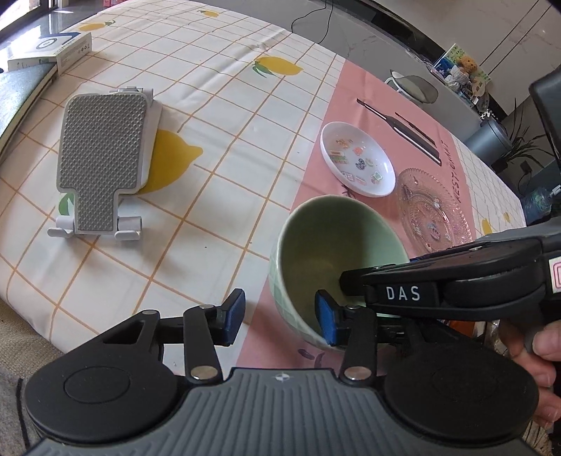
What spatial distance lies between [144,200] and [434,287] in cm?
18.4

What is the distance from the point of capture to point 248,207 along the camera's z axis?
0.653 feet

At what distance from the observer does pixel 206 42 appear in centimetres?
29.0

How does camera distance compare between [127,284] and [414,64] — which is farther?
[414,64]

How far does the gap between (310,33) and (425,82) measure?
0.734 meters

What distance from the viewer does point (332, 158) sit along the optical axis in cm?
25.1

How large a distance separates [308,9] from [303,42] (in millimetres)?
1182

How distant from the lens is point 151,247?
0.521ft

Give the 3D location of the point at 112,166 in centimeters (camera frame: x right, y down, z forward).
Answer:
(-10.6, -4.2, 13.5)

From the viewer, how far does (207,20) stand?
1.078 feet

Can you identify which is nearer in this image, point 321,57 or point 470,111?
point 321,57

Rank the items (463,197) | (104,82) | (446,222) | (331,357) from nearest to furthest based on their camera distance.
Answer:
1. (331,357)
2. (104,82)
3. (446,222)
4. (463,197)

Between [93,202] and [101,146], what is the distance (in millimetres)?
36

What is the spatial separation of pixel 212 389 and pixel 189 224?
0.455 ft

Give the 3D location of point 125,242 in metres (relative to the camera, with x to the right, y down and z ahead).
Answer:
(-0.104, 0.006, 0.153)

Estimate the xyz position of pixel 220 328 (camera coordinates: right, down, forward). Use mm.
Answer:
(-24, 38, 98)

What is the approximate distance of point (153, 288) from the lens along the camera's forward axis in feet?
0.487

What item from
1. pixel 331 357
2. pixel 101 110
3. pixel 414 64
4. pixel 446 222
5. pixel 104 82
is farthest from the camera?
pixel 414 64

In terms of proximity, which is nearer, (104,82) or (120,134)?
(120,134)

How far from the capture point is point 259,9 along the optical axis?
3.783 ft

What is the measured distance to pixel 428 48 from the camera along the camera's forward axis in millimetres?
1255

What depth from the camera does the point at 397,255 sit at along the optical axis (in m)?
0.160

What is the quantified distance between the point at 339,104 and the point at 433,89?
1.278m
